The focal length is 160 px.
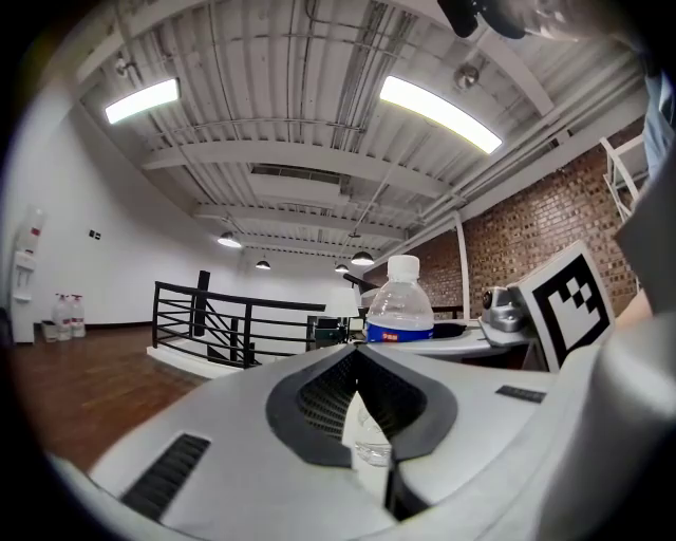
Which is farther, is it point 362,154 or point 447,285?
point 447,285

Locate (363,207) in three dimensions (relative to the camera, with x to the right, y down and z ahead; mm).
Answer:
(359, -1108, 2841)

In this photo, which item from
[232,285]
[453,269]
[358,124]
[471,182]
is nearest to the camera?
[358,124]

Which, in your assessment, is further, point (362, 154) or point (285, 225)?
point (285, 225)

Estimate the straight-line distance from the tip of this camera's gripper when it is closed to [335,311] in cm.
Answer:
79.8

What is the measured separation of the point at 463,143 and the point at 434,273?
2.188 metres

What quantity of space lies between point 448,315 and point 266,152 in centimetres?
354.9

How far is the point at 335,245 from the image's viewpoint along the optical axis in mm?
5061

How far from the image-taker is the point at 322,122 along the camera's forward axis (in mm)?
1405

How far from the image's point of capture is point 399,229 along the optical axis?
382.5 centimetres

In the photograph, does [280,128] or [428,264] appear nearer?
[280,128]

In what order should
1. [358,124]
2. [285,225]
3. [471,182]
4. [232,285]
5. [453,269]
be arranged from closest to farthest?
[358,124]
[471,182]
[453,269]
[285,225]
[232,285]

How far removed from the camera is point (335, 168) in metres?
1.843

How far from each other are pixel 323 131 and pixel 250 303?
7.052ft

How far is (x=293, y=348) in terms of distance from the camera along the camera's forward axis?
4.492 meters

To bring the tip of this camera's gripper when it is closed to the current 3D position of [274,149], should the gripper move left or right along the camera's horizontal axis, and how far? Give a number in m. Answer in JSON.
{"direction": "left", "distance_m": 0.892}

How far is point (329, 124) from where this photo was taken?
4.679ft

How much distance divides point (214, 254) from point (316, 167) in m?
3.935

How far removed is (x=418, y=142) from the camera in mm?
1556

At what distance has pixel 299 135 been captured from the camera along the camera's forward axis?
63.32 inches

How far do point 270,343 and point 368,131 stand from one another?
5.508 metres

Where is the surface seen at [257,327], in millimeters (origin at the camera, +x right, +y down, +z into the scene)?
(-2718, 1866, 4433)

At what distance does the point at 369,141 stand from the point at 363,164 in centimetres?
30.7

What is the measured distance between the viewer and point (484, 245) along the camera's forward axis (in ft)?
6.019

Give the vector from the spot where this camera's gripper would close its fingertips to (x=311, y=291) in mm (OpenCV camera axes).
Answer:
(-1133, 751, 5152)

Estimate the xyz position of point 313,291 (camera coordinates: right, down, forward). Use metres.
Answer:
(-1.056, 0.806, 5.281)

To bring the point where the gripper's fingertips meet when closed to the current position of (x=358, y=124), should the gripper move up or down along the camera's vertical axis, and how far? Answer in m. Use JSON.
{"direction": "up", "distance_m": 1.672}
